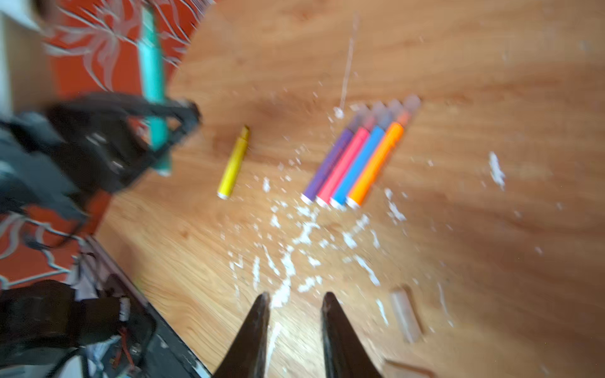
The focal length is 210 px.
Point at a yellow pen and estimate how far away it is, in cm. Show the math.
Location: (227, 183)
Edge pixels: (222, 198), (247, 126)
Apparent span = √((247 - 222)² + (198 - 126)²) = 76 px
Real span ≈ 12.2 cm
Distance from the camera = focal length · real span / apparent span = 210 · 12.2 / 76 = 33.7 cm
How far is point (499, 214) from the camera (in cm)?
17.8
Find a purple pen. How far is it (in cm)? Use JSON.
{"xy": [307, 197], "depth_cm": 25.9}
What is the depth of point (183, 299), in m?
0.319
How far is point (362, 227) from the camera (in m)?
0.227
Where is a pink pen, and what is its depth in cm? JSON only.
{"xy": [362, 134], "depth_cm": 24.8}
